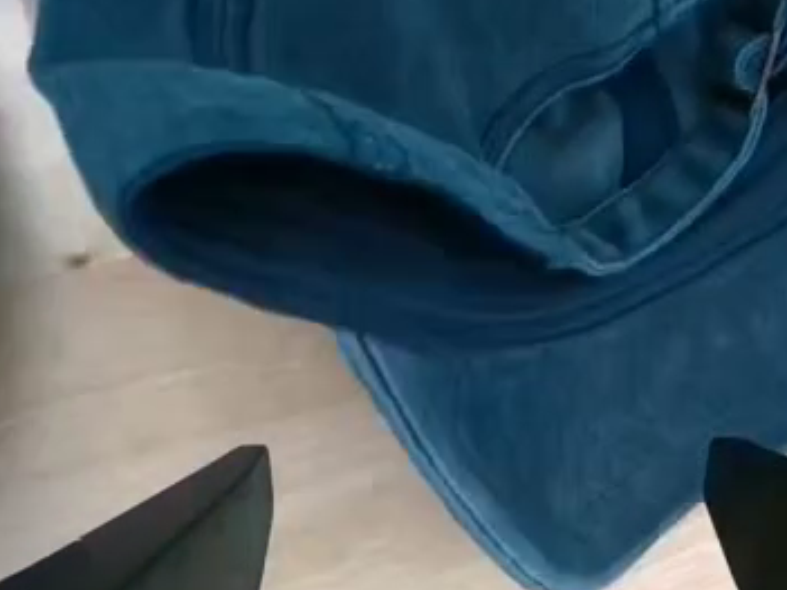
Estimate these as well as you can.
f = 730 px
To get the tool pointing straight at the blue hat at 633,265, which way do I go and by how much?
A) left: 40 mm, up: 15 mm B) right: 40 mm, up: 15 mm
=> B
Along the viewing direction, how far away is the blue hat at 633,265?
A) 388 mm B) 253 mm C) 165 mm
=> C
